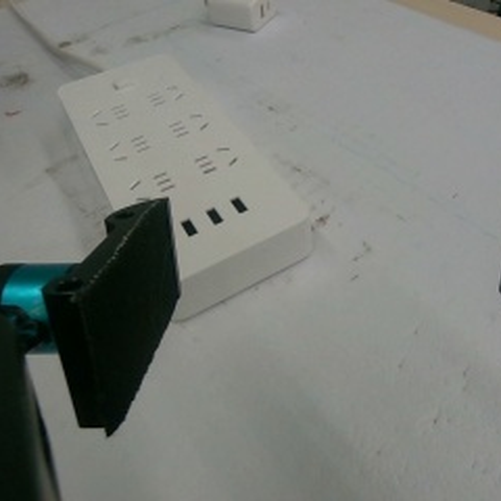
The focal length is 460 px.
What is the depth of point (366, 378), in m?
0.203
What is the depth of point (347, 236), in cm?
25.8
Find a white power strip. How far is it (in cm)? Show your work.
Pixel: (168, 149)
Edges: (120, 207), (244, 137)
Size in the image = sqrt((244 - 120)^2 + (207 - 137)^2) = 142 px
Real size ≈ 8.2 cm
Distance from the camera = focal length * real size / size in the image = 460 * 8.2 / 142 = 26.6 cm
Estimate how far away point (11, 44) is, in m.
0.442
